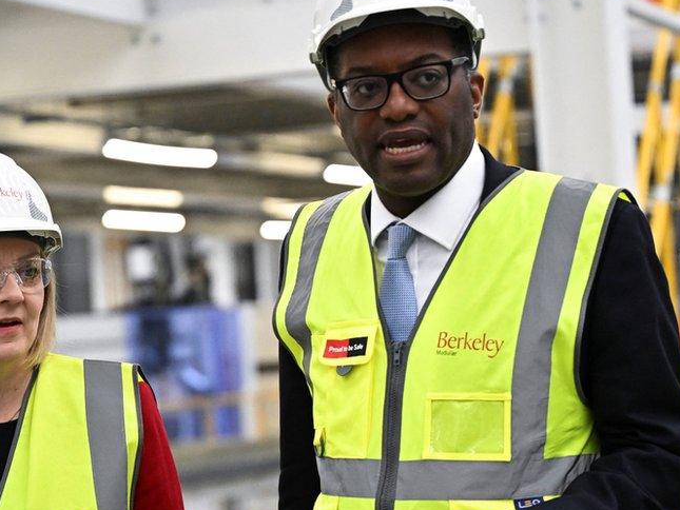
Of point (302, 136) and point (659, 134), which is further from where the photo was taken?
point (302, 136)

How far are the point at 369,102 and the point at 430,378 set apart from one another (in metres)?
0.46

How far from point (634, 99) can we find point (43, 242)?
9.57 meters

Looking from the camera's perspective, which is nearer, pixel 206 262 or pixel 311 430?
pixel 311 430

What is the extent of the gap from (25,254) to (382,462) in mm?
923

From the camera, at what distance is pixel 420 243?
243 centimetres

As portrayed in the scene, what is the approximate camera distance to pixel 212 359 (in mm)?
21575

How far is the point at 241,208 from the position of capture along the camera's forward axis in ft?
76.6

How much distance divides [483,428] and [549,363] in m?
0.15

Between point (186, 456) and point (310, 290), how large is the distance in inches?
390

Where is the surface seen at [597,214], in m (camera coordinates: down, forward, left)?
(-0.06, 2.30, -0.41)

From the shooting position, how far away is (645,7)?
277 inches

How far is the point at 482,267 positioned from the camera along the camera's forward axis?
2.35 metres

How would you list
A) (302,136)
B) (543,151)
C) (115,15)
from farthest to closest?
(302,136), (115,15), (543,151)

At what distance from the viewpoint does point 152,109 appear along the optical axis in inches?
462

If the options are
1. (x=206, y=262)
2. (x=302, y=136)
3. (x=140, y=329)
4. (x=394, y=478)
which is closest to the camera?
(x=394, y=478)

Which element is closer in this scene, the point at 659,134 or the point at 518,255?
the point at 518,255

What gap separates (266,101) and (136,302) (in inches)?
574

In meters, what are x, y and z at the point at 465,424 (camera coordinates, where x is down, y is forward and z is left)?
(0.27, 2.30, -0.20)

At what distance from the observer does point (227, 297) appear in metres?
34.8

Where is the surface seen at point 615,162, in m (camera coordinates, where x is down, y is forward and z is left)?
(-0.42, 6.53, -1.24)

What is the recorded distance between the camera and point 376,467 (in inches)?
92.3

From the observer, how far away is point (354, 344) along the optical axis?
94.8 inches
